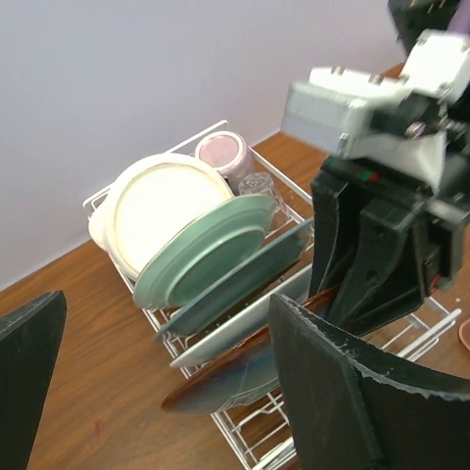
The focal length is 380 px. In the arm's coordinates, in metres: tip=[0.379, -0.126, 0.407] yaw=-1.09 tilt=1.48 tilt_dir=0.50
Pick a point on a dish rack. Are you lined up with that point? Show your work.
Dish rack: pixel (257, 433)
Where the gripper would land, going straight down: (218, 396)
Offset right in the picture ≈ 0.014 m
Offset up in the picture ≈ 0.013 m (measured in the arm's xy plane; from this camera angle, the point appears below the landing spot)
Picture right, in the arm's axes = (cos(yaw), sin(yaw)) = (cos(-1.09), sin(-1.09)) = (0.462, -0.887)
Picture up, in the arm's axes = (-sin(yaw), cos(yaw)) = (0.887, 0.462)
Move = offset right × picture right + offset up × picture up = 0.014 × (0.462, -0.887) + 0.013 × (0.887, 0.462) = (0.018, -0.006) m
Target = tip + move = (0.379, -0.126) + (0.018, -0.006) = (0.397, -0.132) m
Length of the move = √(0.018² + (-0.006)²) = 0.019 m
Lined up (within 0.02 m)? 0.019 < 0.02, so yes
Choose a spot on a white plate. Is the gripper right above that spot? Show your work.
White plate: pixel (251, 318)
Where the gripper would land, going straight down: (218, 396)
Offset right in the picture ≈ 0.027 m
Offset up in the picture ≈ 0.065 m
Picture right, in the arm's axes = (cos(yaw), sin(yaw)) = (cos(-1.09), sin(-1.09)) = (0.462, -0.887)
Picture up, in the arm's axes = (-sin(yaw), cos(yaw)) = (0.887, 0.462)
Move = offset right × picture right + offset up × picture up = 0.027 × (0.462, -0.887) + 0.065 × (0.887, 0.462) = (0.070, 0.006) m
Target = tip + move = (0.379, -0.126) + (0.070, 0.006) = (0.449, -0.120) m
Length of the move = √(0.070² + 0.006²) = 0.070 m
Lined up (within 0.02 m)? 0.070 ≥ 0.02, so no
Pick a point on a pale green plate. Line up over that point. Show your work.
Pale green plate: pixel (224, 235)
Where the gripper would land, going straight down: (218, 396)
Offset right in the picture ≈ 0.010 m
Offset up in the picture ≈ 0.158 m
Picture right, in the arm's axes = (cos(yaw), sin(yaw)) = (cos(-1.09), sin(-1.09)) = (0.462, -0.887)
Picture up, in the arm's axes = (-sin(yaw), cos(yaw)) = (0.887, 0.462)
Move = offset right × picture right + offset up × picture up = 0.010 × (0.462, -0.887) + 0.158 × (0.887, 0.462) = (0.145, 0.064) m
Target = tip + move = (0.379, -0.126) + (0.145, 0.064) = (0.524, -0.062) m
Length of the move = √(0.145² + 0.064²) = 0.158 m
Lined up to begin with (within 0.02 m)? 0.158 ≥ 0.02, so no
